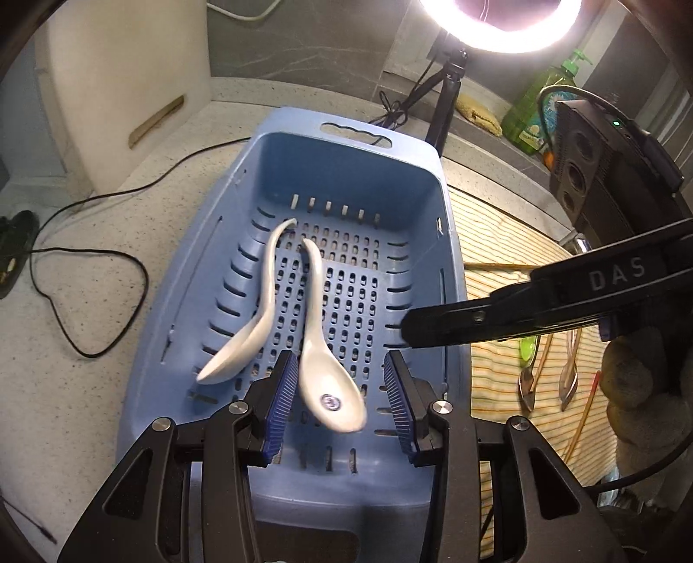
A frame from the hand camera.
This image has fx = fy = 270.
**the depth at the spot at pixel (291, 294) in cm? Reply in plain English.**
The depth is 21.7 centimetres.

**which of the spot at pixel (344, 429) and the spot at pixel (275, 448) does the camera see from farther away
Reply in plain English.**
That would be the spot at pixel (344, 429).

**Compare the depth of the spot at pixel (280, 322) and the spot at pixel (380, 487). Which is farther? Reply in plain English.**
Probably the spot at pixel (280, 322).

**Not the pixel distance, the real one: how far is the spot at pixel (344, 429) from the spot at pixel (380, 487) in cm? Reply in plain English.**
roughly 4.3 centimetres

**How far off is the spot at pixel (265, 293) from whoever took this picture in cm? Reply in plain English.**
Maybe 19.5 centimetres.

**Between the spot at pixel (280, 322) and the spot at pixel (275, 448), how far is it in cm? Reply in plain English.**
Somewhere around 14.0 centimetres.

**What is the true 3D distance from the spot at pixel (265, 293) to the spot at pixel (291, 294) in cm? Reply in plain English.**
About 2.7 centimetres.

